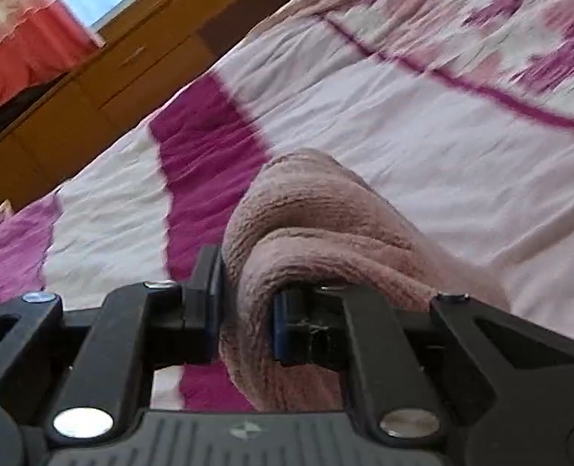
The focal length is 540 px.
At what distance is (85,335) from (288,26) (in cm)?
96.1

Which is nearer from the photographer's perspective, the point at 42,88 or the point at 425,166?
the point at 425,166

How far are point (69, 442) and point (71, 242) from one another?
99.5 cm

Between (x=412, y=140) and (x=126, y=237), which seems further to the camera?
(x=126, y=237)

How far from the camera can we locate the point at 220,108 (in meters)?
0.98

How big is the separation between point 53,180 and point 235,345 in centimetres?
250.8

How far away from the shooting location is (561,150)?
35.7cm

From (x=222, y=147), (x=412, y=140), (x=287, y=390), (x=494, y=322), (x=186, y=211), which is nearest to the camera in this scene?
(x=494, y=322)

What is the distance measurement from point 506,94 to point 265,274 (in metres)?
0.43

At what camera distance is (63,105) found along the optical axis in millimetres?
2301

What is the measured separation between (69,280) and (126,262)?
15.1cm

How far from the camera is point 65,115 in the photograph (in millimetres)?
2313

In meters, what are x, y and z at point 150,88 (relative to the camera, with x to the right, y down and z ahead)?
(-0.607, -0.634, 2.341)

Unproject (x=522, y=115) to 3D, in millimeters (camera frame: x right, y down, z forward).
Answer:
(197, -90, 422)

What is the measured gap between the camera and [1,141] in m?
2.30

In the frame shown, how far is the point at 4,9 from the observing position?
2287 mm

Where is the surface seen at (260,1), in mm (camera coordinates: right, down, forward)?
(-111, -1028, 2313)

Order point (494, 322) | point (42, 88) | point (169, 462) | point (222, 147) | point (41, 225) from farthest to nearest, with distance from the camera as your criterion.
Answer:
point (42, 88) → point (41, 225) → point (222, 147) → point (494, 322) → point (169, 462)

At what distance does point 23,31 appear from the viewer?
231.5 cm

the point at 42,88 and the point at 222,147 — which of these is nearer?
the point at 222,147

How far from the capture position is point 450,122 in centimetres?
50.1

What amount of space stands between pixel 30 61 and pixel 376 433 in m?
2.74

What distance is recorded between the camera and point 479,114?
473 mm
